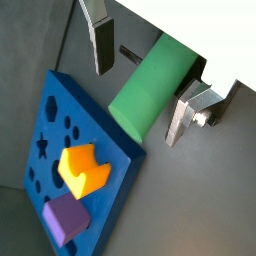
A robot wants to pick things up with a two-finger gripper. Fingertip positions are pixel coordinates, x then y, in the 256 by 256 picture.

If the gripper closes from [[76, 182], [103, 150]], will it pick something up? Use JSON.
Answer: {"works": true}

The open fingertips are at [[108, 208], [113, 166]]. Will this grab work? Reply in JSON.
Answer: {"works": false, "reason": "misses"}

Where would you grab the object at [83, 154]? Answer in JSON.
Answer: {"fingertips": [[85, 201], [97, 142]]}

